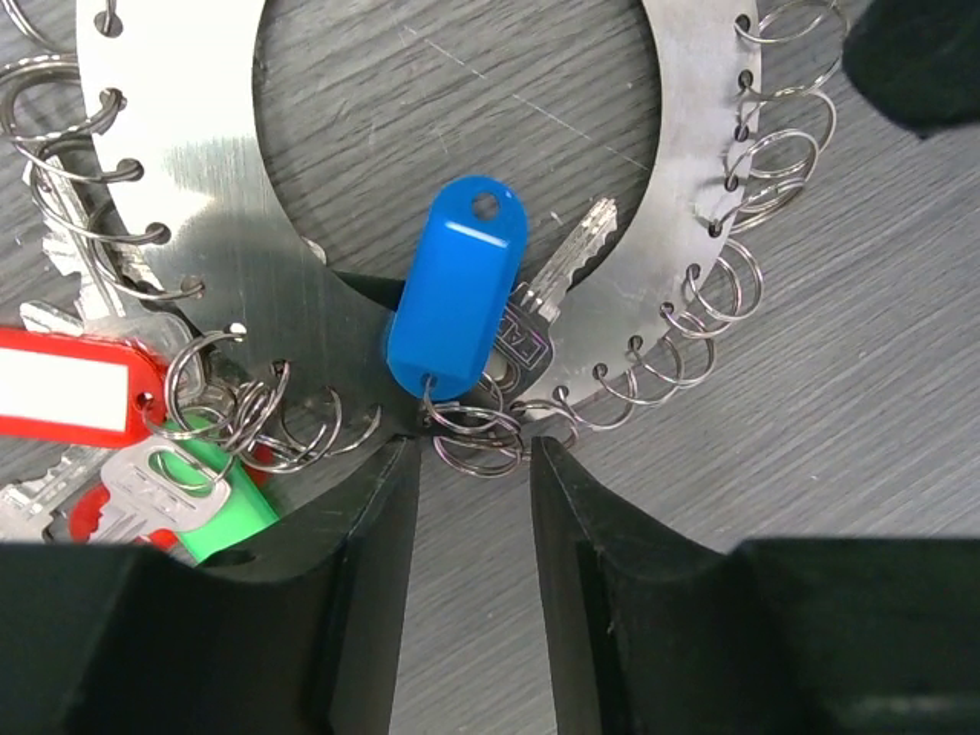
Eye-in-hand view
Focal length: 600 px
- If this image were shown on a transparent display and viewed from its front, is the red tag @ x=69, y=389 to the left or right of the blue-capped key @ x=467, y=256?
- Left.
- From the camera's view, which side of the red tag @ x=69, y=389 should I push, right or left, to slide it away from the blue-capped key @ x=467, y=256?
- Right.
